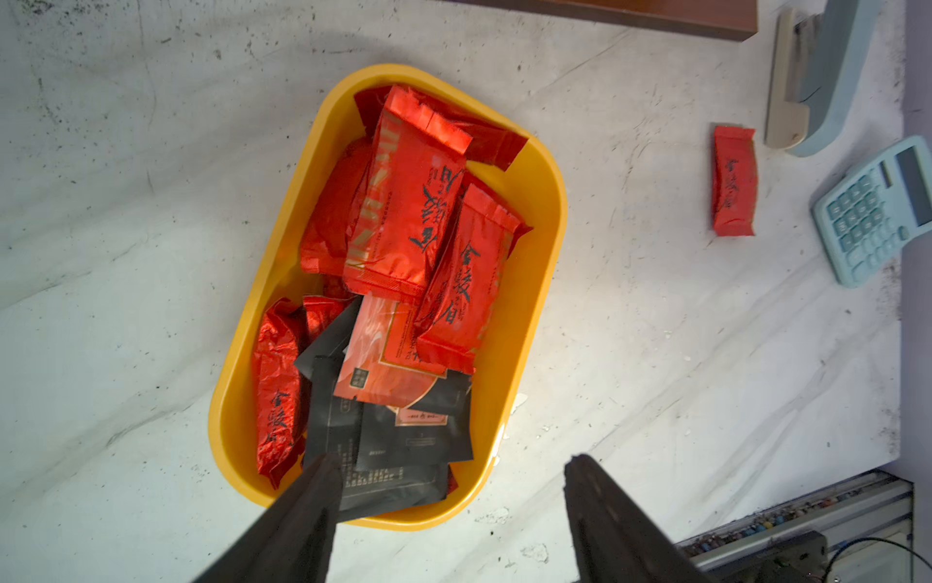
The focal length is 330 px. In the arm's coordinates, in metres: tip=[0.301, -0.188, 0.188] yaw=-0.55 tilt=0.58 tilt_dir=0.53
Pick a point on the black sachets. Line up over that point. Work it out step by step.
Black sachets: pixel (404, 443)
Where the gripper would land: (405, 383)
Gap right in the picture ≈ -0.001 m
Gap up in the picture ≈ -0.033 m
Picture right, in the arm's axes = (cos(yaw), sin(yaw)) = (cos(-0.55), sin(-0.55)) = (0.853, -0.523)
Picture up, in the arm's axes = (-sin(yaw), cos(yaw)) = (0.523, 0.853)
Move = gap right × picture right + gap up × picture up = -0.001 × (0.853, -0.523) + (-0.033) × (0.523, 0.853) = (-0.018, -0.028) m
Target = tip + move = (0.301, -0.188) + (-0.018, -0.028) = (0.283, -0.216) m
Length of the move = √((-0.018)² + (-0.028)²) = 0.033 m
Lined up before the move (within 0.02 m)? 0.033 ≥ 0.02, so no
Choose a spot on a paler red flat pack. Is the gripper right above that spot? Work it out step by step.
Paler red flat pack: pixel (384, 353)
Where the gripper would land: (405, 383)
Gap right in the picture ≈ -0.013 m
Gap up in the picture ≈ 0.019 m
Picture right, in the arm's axes = (cos(yaw), sin(yaw)) = (cos(-0.55), sin(-0.55)) = (0.853, -0.523)
Picture up, in the arm's axes = (-sin(yaw), cos(yaw)) = (0.523, 0.853)
Move = gap right × picture right + gap up × picture up = -0.013 × (0.853, -0.523) + 0.019 × (0.523, 0.853) = (-0.001, 0.023) m
Target = tip + move = (0.301, -0.188) + (-0.001, 0.023) = (0.300, -0.165) m
Length of the move = √((-0.001)² + 0.023²) = 0.023 m
Lined up (within 0.02 m)? 0.023 ≥ 0.02, so no
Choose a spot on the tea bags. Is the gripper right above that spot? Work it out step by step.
Tea bags: pixel (418, 212)
Where the gripper would land: (405, 383)
Gap right in the picture ≈ 0.004 m
Gap up in the picture ≈ 0.094 m
Picture right, in the arm's axes = (cos(yaw), sin(yaw)) = (cos(-0.55), sin(-0.55)) = (0.853, -0.523)
Picture up, in the arm's axes = (-sin(yaw), cos(yaw)) = (0.523, 0.853)
Move = gap right × picture right + gap up × picture up = 0.004 × (0.853, -0.523) + 0.094 × (0.523, 0.853) = (0.053, 0.078) m
Target = tip + move = (0.301, -0.188) + (0.053, 0.078) = (0.354, -0.110) m
Length of the move = √(0.053² + 0.078²) = 0.094 m
Lined up (within 0.02 m)? 0.094 ≥ 0.02, so no
